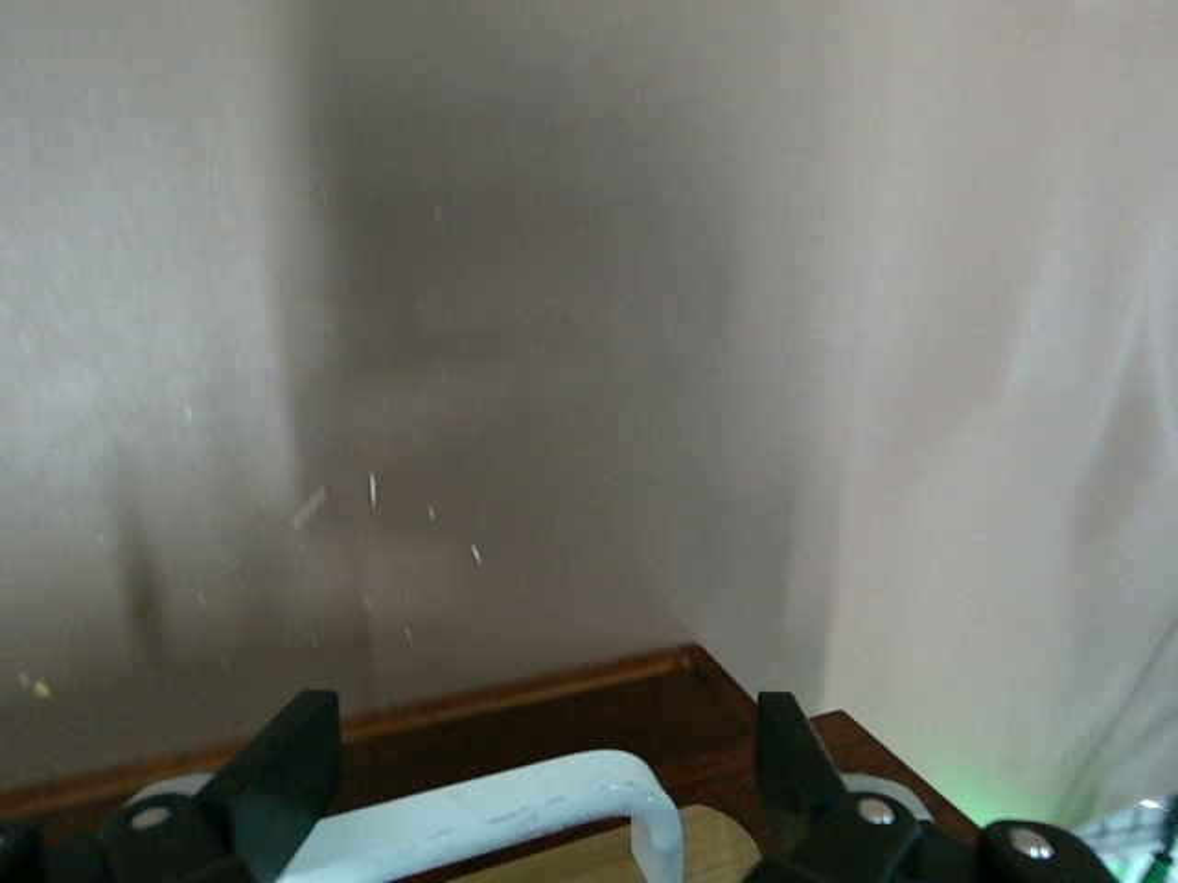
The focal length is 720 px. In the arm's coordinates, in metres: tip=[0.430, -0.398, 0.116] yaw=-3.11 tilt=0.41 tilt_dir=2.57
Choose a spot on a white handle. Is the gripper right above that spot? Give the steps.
White handle: at (554, 801)
Spot straight below the gripper: (549, 719)
Offset right in the image ≈ -0.007 m
Offset up in the image ≈ 0.002 m
Image right, in the arm's axes = (cos(yaw), sin(yaw)) = (cos(-3.11), sin(-3.11)) = (-1.000, -0.032)
Image up, in the arm's axes = (-sin(yaw), cos(yaw)) = (0.032, -1.000)
Move = offset right × image right + offset up × image up = -0.007 × (-1.000, -0.032) + 0.002 × (0.032, -1.000) = (0.007, -0.002) m
Target = tip + move = (0.430, -0.398) + (0.007, -0.002) = (0.437, -0.400) m
Distance to move = √(0.007² + (-0.002)²) = 0.007 m
Lined up (within 0.02 m)? 0.007 < 0.02, so yes
